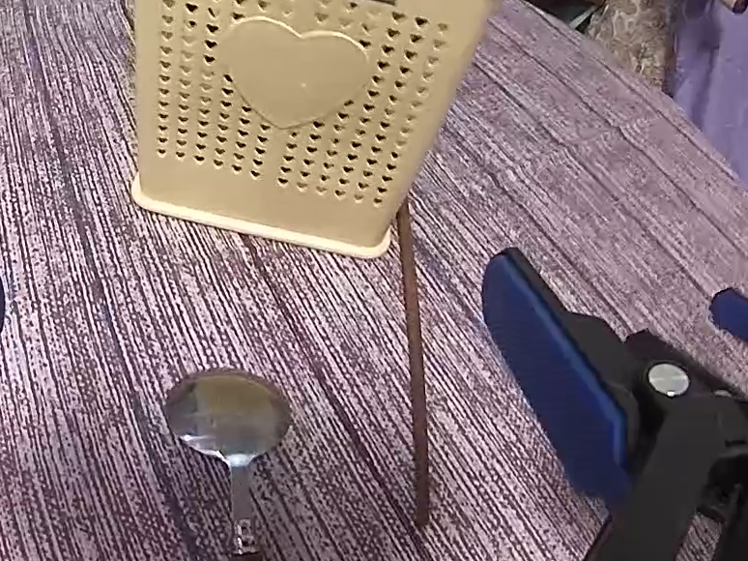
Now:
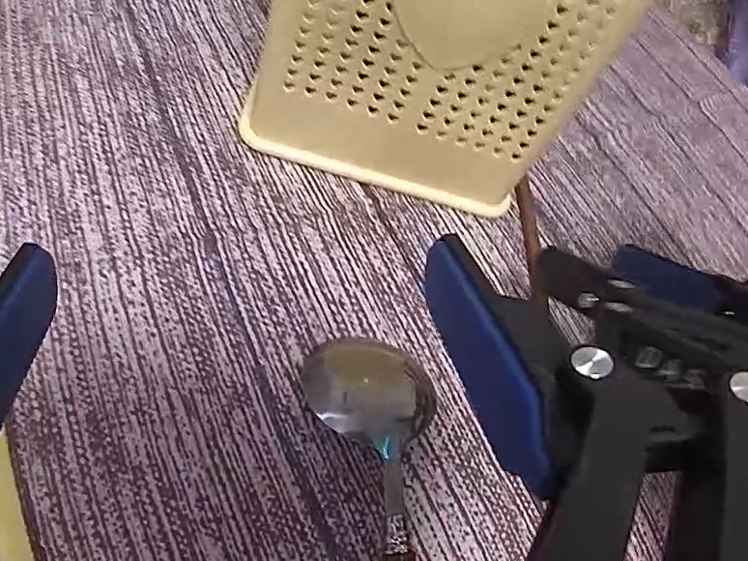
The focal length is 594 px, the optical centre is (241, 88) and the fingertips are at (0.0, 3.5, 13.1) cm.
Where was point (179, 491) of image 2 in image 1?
[59, 492]
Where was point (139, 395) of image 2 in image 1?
[31, 413]
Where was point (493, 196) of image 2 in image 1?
[369, 239]
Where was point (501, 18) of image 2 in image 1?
[326, 79]
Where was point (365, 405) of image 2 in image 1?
[228, 426]
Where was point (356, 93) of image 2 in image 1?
[219, 154]
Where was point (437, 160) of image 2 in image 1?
[307, 209]
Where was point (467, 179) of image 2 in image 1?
[339, 225]
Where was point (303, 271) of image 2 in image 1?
[179, 312]
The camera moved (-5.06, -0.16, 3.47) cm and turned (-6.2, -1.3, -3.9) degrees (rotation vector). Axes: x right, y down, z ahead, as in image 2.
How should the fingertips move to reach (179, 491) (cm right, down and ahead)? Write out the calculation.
In image 1: (59, 492)
Lens distortion: too large to triangulate
Depth ≈ 14.7 cm
Right of the camera ≈ -1.9 cm
Down from the camera ≈ 12.0 cm
From the fingertips = (right, down, depth) − fingertips = (-1.9, 12.0, 14.7) − (0.0, 3.5, 13.1) = (-1.9, 8.5, 1.6) cm
Would the fingertips close on that exact spot? no
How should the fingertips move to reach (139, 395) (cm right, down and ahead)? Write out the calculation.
In image 1: (31, 413)
Lens distortion: too large to triangulate
Depth ≈ 17.0 cm
Right of the camera ≈ -3.3 cm
Down from the camera ≈ 9.8 cm
From the fingertips = (right, down, depth) − fingertips = (-3.3, 9.8, 17.0) − (0.0, 3.5, 13.1) = (-3.3, 6.3, 3.9) cm
Would the fingertips close on that exact spot? no
